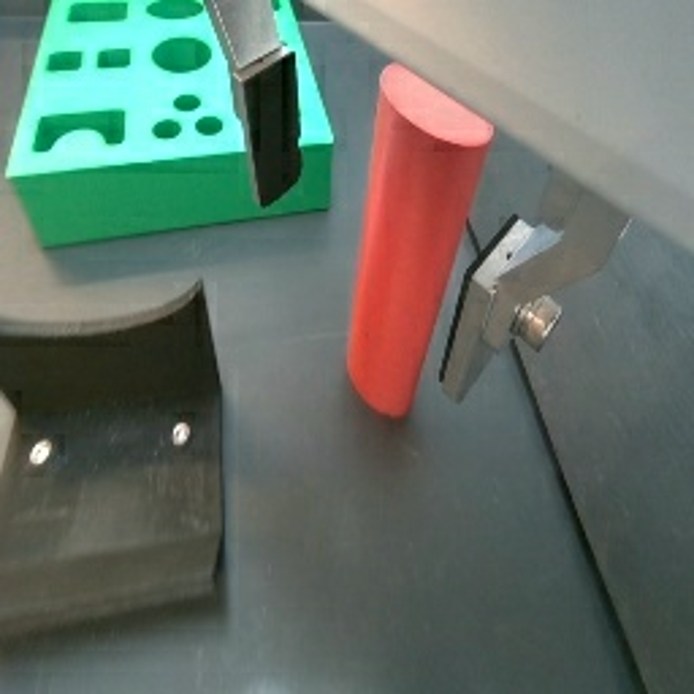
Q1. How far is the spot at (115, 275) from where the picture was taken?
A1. 31.4 centimetres

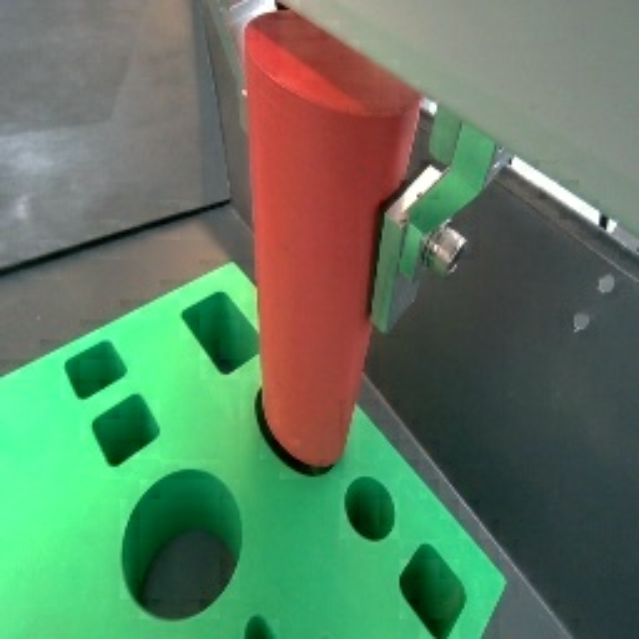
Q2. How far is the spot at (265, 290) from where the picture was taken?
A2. 14.0 centimetres

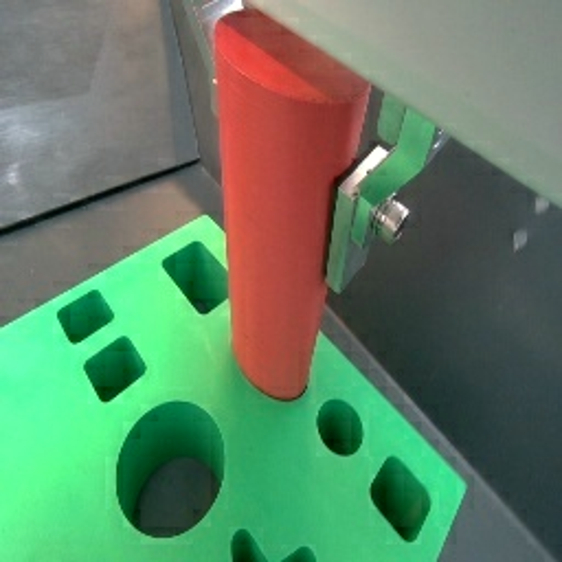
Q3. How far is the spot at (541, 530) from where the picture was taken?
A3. 21.6 centimetres

